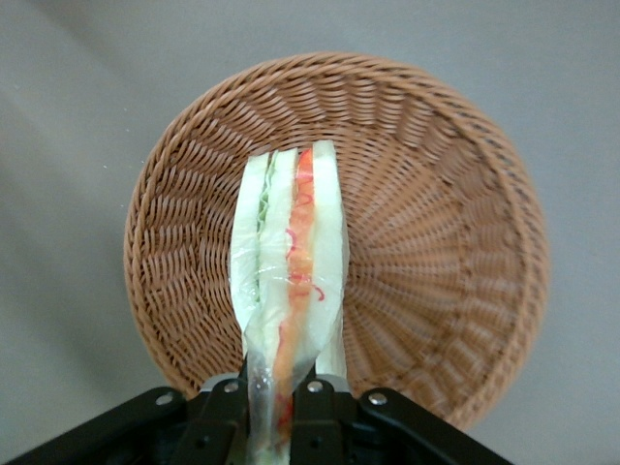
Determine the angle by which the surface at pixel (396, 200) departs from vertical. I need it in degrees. 89
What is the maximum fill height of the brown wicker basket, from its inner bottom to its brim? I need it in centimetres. 4.6
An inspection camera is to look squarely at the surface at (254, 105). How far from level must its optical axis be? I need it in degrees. 29
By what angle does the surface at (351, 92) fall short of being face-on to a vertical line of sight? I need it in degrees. 62
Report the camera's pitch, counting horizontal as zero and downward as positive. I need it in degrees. 79
